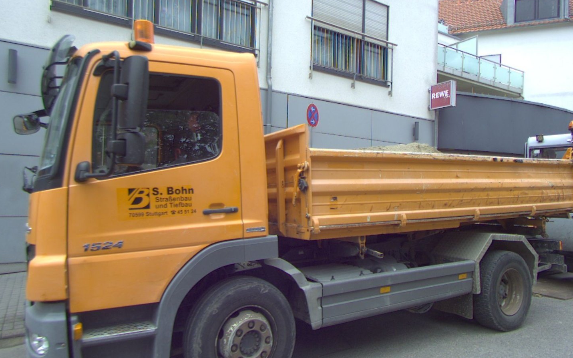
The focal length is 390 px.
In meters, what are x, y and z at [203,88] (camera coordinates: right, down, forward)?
(-0.80, -0.84, 3.81)

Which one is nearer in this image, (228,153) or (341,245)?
(228,153)

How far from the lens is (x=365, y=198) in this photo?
3.43 meters

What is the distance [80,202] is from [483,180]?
3.83 m

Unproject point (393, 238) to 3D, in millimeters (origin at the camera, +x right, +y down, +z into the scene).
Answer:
(1238, 662, 4597)

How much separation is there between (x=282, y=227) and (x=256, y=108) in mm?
1018

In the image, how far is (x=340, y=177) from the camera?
3347mm

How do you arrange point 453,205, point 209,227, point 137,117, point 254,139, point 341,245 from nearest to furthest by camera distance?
1. point 137,117
2. point 209,227
3. point 254,139
4. point 341,245
5. point 453,205

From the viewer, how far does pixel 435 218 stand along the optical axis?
154 inches

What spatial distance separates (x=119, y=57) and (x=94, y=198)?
0.84 meters

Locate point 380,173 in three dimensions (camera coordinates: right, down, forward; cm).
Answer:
(83, -4, 351)

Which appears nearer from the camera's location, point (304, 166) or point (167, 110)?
point (304, 166)

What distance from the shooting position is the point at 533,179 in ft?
15.6

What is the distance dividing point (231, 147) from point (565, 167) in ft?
15.3

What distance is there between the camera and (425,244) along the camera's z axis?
4.89 metres

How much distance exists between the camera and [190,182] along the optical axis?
2.73 meters

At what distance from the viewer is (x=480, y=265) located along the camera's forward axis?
4369mm

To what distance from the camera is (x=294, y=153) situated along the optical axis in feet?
10.8

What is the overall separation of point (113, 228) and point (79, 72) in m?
0.97

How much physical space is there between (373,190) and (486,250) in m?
2.01

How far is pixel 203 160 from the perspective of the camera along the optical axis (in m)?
2.78

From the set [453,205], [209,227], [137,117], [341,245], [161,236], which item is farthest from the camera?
[453,205]
